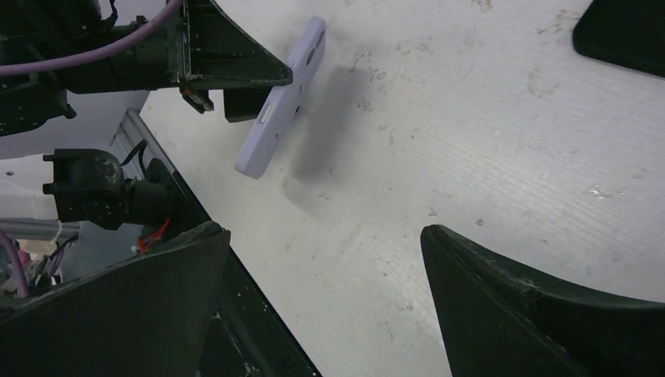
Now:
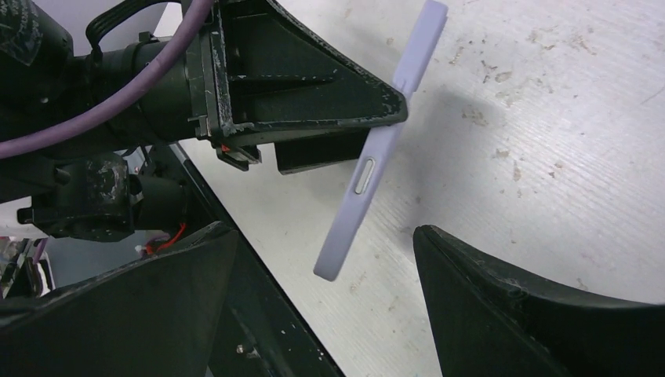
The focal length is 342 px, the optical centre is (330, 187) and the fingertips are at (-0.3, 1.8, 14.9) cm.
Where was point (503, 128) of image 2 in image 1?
[383, 110]
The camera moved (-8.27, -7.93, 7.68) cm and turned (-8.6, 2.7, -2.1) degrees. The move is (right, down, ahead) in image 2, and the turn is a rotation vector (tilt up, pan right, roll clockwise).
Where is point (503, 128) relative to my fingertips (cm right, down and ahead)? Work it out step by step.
In image 1: (383, 110)
Lens distortion: small
Corrected for the turn = (383, 110) rotated by (8.6, -2.7, 2.1) degrees = (372, 56)
Parallax in x = 372 − 503 = -131 px
Pixels from centre = 372 − 330 = 42 px
Depth = (focal length × move right − pixels from centre × move ahead) ÷ parallax = (342 × (-8.27) − 42 × 7.68) ÷ (-131) = (-2828.34 − 322.56) ÷ (-131) = -3150.9 ÷ (-131) = 24.1 cm
Right of the camera ≈ 12.4 cm
Down from the camera ≈ -4.2 cm
From the fingertips = (right, down, depth) − fingertips = (12.4, -4.2, 24.1) − (-0.3, 1.8, 14.9) = (12.7, -6.0, 9.2) cm
If I closed now, would that point be between the fingertips? no
